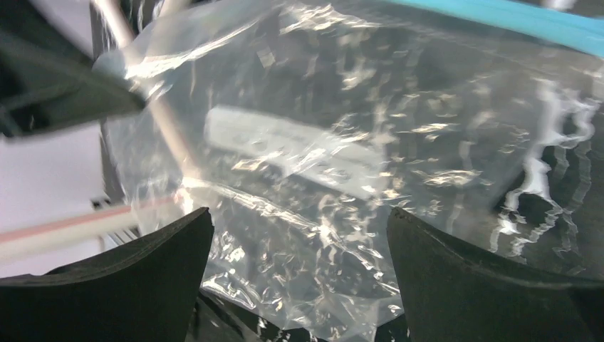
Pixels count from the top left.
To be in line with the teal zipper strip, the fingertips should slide 141 millimetres to the right.
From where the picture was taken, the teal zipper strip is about 154 millimetres away.
